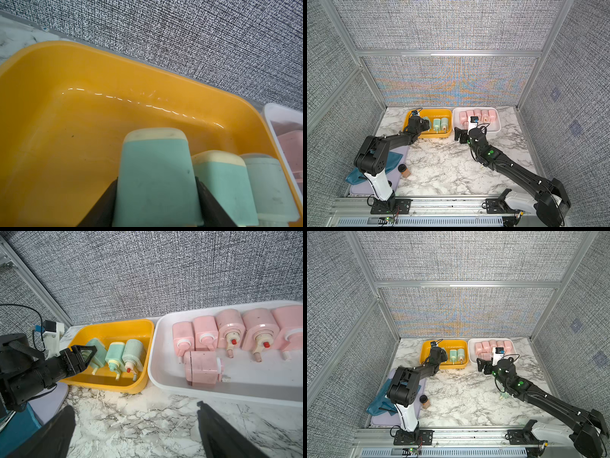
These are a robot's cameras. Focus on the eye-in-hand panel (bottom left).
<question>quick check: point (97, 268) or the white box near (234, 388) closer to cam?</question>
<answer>The white box near (234, 388) sits closer.</answer>
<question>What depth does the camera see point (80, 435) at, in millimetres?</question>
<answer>Depth: 339 mm.</answer>
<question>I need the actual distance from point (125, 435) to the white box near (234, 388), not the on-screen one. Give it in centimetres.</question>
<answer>28.3 cm or so.</answer>
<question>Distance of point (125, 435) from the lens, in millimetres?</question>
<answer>Maybe 316 mm.</answer>
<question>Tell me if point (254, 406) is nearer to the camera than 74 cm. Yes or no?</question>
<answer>Yes.</answer>
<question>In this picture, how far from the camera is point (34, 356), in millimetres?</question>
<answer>It's about 230 mm away.</answer>
